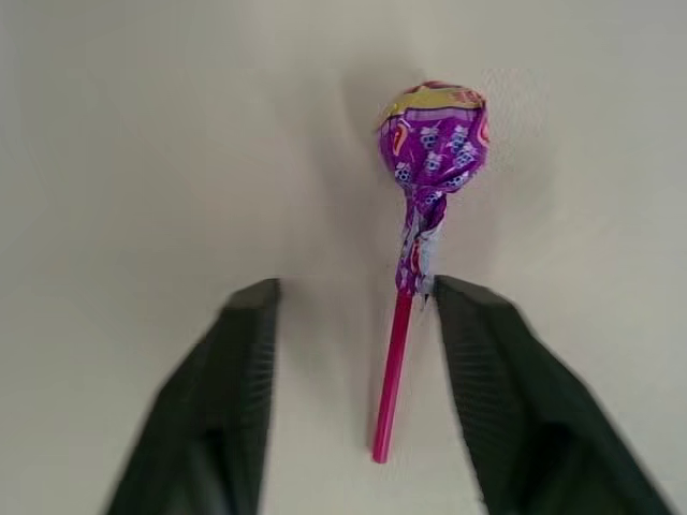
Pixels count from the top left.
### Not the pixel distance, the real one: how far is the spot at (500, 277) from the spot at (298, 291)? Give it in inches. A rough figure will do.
2 in

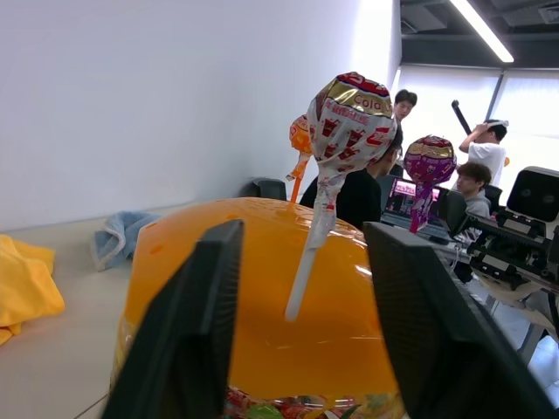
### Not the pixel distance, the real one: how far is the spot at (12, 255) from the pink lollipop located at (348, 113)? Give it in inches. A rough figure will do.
17 in

